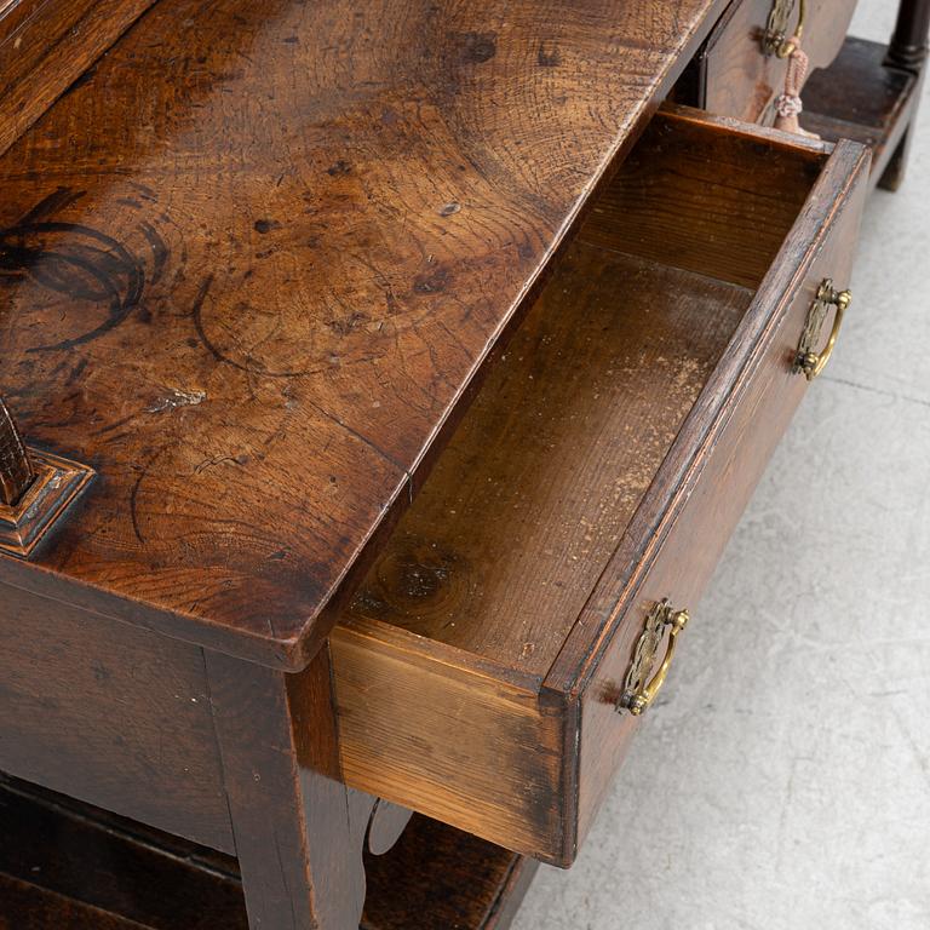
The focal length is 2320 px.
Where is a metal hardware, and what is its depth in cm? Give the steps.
Location: (647, 658)
Edge pixels: (630, 712), (671, 607)
Size in the image = √((671 − 630)² + (712 − 607)²) = 113 px
Physical size ≈ 8.1 cm
Depth = focal length × physical size / size in the image = 2320 × 8.1 / 113 = 166.3 cm
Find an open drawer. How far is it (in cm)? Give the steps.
Location: (592, 484)
Edge pixels: (423, 811), (780, 139)
Size in the image = √((780 − 423)² + (811 − 139)²) = 761 px
Physical size ≈ 59.9 cm
Depth = focal length × physical size / size in the image = 2320 × 59.9 / 761 = 182.6 cm
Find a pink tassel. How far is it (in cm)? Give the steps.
Location: (792, 91)
Edge pixels: (788, 131), (798, 36)
Size in the image = √((798 − 788)² + (131 − 36)²) = 96 px
Physical size ≈ 8.9 cm
Depth = focal length × physical size / size in the image = 2320 × 8.9 / 96 = 215.1 cm
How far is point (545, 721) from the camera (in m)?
1.550
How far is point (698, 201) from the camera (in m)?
1.999
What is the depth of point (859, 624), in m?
2.346
